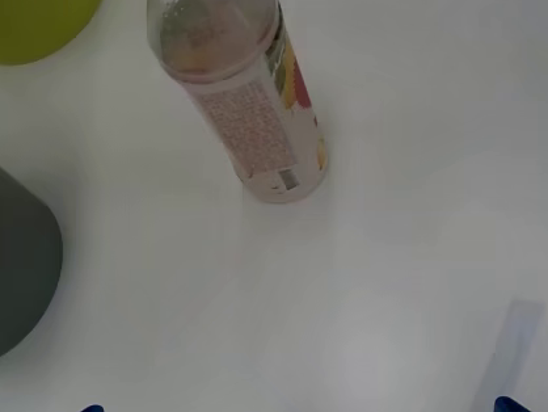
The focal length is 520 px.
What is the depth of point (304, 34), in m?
0.41
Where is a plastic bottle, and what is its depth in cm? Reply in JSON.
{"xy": [236, 74], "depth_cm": 24.7}
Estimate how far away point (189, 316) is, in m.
0.36
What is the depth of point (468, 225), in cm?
33.8
